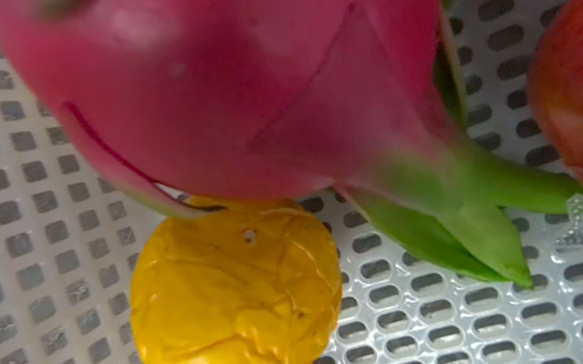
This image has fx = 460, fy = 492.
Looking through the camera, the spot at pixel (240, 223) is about 13.8 cm away.
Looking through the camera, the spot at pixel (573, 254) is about 16.2 cm away.
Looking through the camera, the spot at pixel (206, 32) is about 6.8 cm away.
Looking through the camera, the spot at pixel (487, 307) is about 17.0 cm away.
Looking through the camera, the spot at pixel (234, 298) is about 12.5 cm away.
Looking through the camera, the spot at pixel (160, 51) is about 6.9 cm away.
